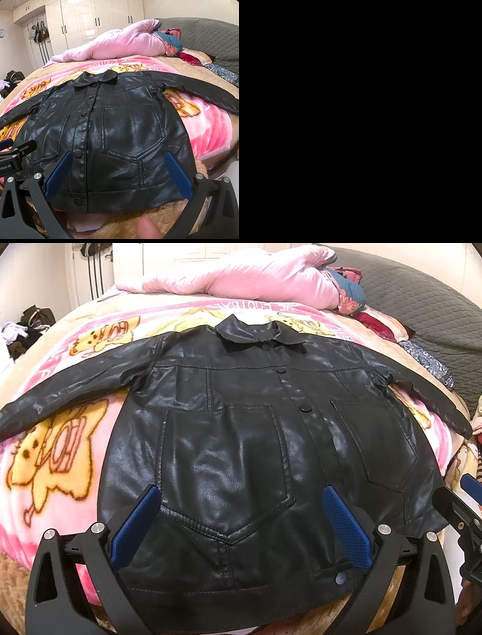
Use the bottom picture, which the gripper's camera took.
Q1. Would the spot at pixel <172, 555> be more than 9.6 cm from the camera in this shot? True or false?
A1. true

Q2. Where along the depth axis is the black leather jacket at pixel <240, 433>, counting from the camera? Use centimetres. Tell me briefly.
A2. Looks like 20.2 cm.

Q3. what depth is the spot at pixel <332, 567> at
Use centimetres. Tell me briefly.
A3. Maybe 14.4 cm.

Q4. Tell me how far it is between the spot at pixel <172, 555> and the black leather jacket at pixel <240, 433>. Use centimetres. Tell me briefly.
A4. Around 13.3 cm, point to point.

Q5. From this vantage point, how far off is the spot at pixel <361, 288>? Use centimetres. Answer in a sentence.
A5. Its depth is about 78.4 cm.

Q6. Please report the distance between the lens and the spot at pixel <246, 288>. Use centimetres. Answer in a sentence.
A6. It's roughly 71.8 cm from the lens.

